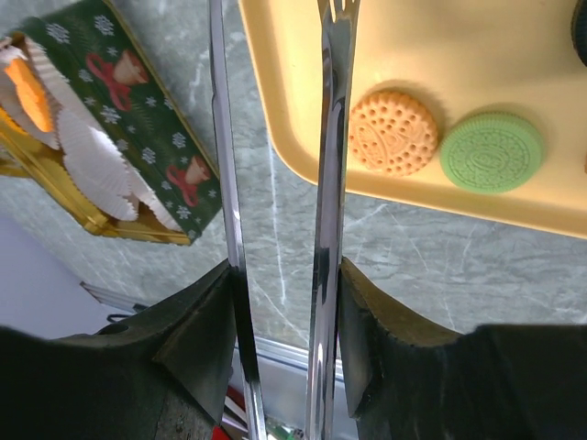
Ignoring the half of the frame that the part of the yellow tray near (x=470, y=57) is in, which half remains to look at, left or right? left
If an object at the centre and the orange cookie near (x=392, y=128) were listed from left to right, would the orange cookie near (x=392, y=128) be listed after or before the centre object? after
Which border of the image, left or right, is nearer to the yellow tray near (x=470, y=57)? right
